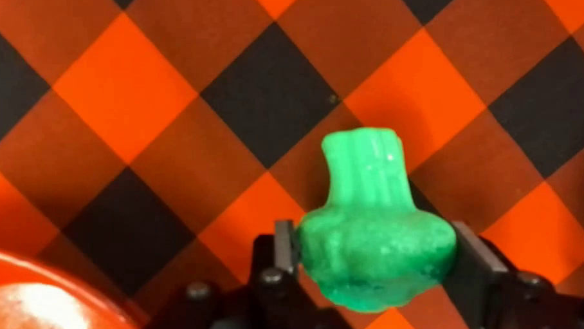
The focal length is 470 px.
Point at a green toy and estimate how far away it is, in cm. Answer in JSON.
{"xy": [377, 243], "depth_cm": 14.3}
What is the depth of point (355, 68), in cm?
18.8
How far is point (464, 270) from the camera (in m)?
0.147
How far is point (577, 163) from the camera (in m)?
0.194
